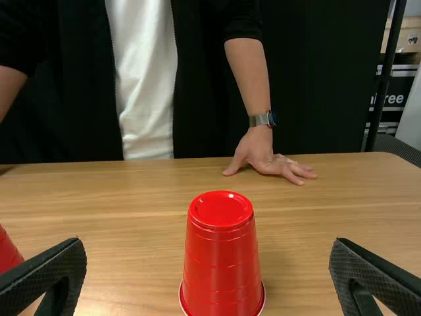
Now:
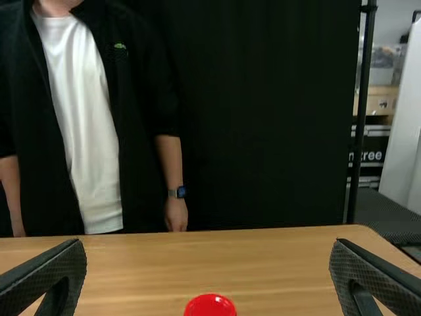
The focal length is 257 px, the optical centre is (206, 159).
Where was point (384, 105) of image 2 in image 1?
[414, 40]
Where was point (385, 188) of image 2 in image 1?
[402, 134]
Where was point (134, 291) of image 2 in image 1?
[138, 208]
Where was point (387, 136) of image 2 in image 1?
[412, 76]
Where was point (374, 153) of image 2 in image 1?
[395, 96]
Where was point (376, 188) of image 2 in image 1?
[393, 134]
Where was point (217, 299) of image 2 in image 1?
[231, 195]
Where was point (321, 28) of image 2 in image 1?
out of view
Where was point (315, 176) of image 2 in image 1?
[334, 107]
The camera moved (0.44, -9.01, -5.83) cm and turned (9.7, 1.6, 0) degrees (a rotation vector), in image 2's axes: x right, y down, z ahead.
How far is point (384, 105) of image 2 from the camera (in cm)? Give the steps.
In image 1: (414, 40)
Lens distortion: small
Without the rotation = (414, 40) rotated by (-9.7, -1.6, 0) degrees = (391, 91)
Parallax in y = 91 - 105 = -14 px
Pixels from centre = 91 - 159 = -68 px
Depth = (focal length * move down - pixels from centre * move ahead) / parallax = (257 * (-9.01) - (-68) * (-5.83)) / (-14) = (-2315.57 - 396.44) / (-14) = -2712.01 / (-14) = 193.7 cm
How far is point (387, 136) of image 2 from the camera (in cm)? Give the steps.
In image 1: (412, 76)
Lens distortion: small
Without the rotation = (412, 76) rotated by (-9.7, -1.6, 0) degrees = (393, 123)
Parallax in y = 123 - 136 = -13 px
Pixels from centre = 123 - 159 = -36 px
Depth = (focal length * move down - pixels from centre * move ahead) / parallax = (257 * (-9.01) - (-36) * (-5.83)) / (-13) = (-2315.57 - 209.88) / (-13) = -2525.45 / (-13) = 194.3 cm
